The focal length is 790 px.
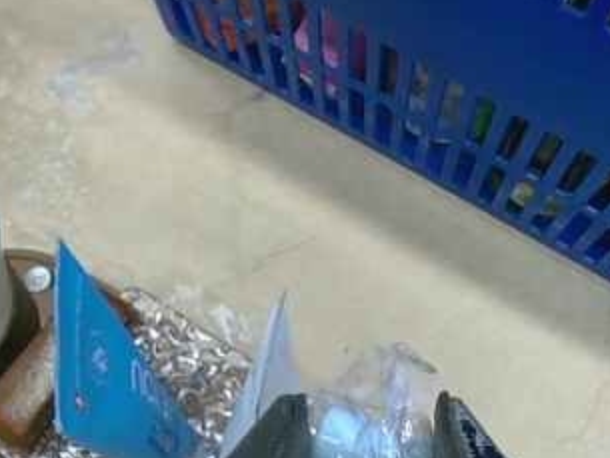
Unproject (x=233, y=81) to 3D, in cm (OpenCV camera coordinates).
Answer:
(-3.8, -7.9, 44.5)

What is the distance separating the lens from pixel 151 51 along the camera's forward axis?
17.86 inches

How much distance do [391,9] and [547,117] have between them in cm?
7.4

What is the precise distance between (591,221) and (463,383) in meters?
0.097

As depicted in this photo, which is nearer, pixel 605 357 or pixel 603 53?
pixel 603 53

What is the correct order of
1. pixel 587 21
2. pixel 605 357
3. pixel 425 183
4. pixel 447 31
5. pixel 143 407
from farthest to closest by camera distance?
pixel 425 183, pixel 605 357, pixel 447 31, pixel 587 21, pixel 143 407

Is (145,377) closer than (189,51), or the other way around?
(145,377)

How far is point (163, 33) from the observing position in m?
0.459

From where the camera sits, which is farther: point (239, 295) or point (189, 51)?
point (189, 51)

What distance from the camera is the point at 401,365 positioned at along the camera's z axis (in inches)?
4.90

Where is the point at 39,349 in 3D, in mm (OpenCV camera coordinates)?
(-86, 40, 263)

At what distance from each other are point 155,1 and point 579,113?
23.4 cm

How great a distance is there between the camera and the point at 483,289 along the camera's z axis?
1.273 feet

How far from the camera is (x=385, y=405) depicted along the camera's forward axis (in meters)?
0.125

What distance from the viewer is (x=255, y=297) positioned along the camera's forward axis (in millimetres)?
385

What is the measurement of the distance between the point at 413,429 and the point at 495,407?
0.251 meters

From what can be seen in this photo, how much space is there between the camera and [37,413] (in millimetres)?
254

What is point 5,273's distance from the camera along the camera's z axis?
0.256 meters

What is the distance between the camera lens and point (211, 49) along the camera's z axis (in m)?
0.436

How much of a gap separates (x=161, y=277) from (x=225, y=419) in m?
0.133

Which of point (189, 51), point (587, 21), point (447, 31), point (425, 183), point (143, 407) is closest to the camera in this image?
point (143, 407)

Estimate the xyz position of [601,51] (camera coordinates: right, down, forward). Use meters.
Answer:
(0.100, -0.060, 0.264)

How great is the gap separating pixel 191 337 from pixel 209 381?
0.017 metres
